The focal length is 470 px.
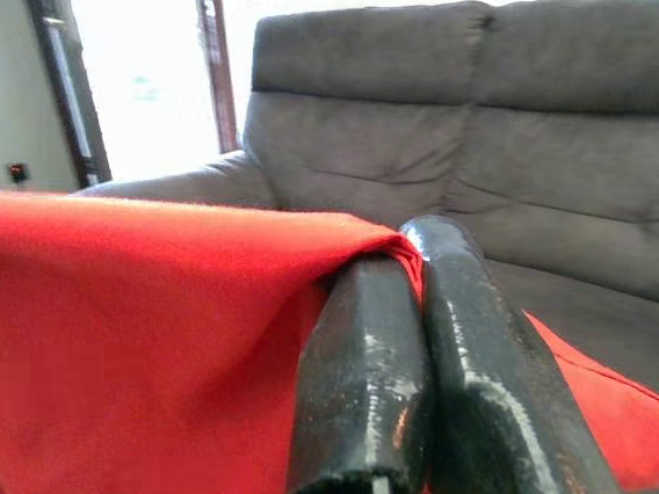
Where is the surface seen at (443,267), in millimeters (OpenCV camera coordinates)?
(17, 3, 68)

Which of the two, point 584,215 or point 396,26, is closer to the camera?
point 584,215

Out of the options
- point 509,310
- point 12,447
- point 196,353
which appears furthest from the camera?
point 12,447

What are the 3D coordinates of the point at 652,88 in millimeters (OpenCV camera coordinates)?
(539, -264, 782)

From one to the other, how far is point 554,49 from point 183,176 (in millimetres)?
797

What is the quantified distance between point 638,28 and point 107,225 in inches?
37.42

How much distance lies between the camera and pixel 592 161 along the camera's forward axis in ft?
2.689

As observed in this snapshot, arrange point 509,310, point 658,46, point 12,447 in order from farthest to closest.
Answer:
point 658,46
point 12,447
point 509,310

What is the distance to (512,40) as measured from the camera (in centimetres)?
85.7

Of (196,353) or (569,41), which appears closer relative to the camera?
(196,353)

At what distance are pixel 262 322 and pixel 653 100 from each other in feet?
3.069

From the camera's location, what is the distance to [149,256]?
0.080 m

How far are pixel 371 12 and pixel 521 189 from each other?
503 millimetres

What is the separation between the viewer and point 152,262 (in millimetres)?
80

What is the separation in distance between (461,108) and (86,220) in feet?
3.162

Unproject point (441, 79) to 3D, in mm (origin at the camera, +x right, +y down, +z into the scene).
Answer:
(227, -340, 950)

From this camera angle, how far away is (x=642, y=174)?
0.794 m

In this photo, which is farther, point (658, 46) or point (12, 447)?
point (658, 46)

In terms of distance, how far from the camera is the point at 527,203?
867 millimetres

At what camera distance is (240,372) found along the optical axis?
0.296 ft

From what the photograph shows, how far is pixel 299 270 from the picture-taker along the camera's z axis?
70mm

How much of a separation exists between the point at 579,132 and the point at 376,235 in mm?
897

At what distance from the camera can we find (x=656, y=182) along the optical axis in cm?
78.7
